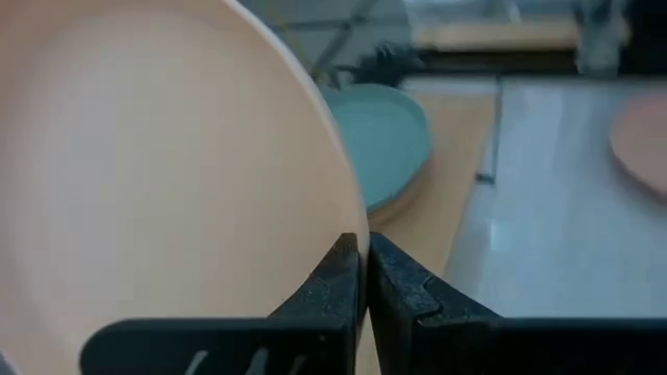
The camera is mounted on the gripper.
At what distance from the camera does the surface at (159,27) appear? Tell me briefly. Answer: The surface at (159,27) sits about 11.8 cm away.
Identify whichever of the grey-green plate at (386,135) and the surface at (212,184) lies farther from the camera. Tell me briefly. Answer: The grey-green plate at (386,135) is more distant.
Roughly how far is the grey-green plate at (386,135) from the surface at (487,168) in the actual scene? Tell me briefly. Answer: The distance is about 20.7 cm.
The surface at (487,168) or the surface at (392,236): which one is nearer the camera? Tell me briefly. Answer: Looks like the surface at (392,236).
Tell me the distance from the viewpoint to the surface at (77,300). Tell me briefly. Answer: It's 15.1 cm away.
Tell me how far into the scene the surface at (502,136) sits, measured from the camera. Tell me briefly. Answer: It's roughly 48.6 cm from the lens.
